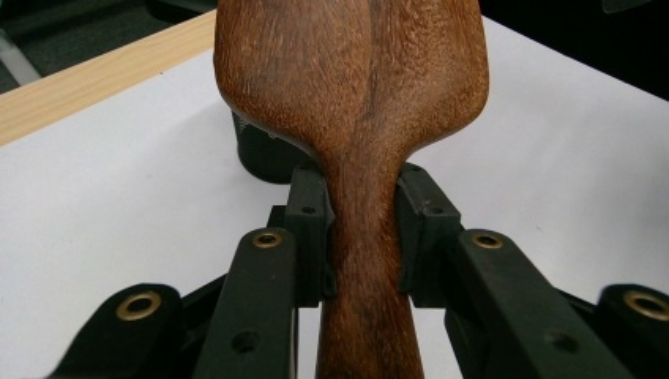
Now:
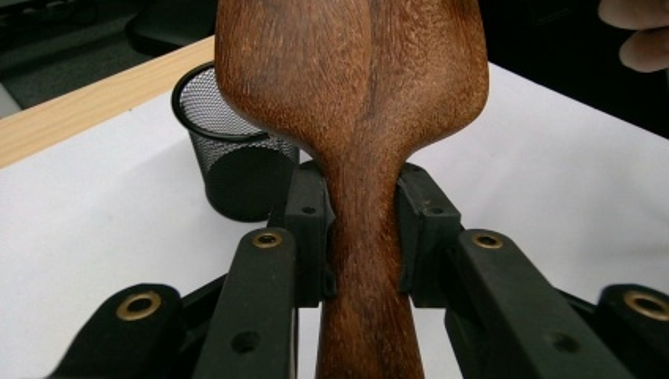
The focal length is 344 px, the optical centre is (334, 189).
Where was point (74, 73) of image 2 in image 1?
[90, 40]
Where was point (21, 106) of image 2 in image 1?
[40, 72]
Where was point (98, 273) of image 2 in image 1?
[140, 228]
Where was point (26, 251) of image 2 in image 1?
[72, 205]
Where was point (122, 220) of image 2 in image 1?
[159, 179]
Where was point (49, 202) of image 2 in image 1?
[90, 160]
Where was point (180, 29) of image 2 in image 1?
out of view
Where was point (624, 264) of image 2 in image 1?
[648, 237]
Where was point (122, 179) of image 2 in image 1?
[157, 140]
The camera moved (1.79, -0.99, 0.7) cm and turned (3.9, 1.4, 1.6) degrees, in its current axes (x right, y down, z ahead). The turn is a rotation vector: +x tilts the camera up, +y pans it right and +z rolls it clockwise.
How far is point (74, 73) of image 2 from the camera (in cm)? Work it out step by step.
Match in image 1: (90, 40)
Lens distortion: small
Corrected for the turn = (90, 40) rotated by (-3.9, -1.4, -1.6) degrees = (80, 72)
Shift in x = 80 − 74 = 6 px, too small to triangulate
Depth by eye ≈ 137.1 cm
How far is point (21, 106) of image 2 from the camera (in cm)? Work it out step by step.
Match in image 1: (40, 72)
Lens distortion: small
Corrected for the turn = (40, 72) rotated by (-3.9, -1.4, -1.6) degrees = (28, 104)
Shift in x = 28 − 21 = 7 px, too small to triangulate
Depth by eye ≈ 122.3 cm
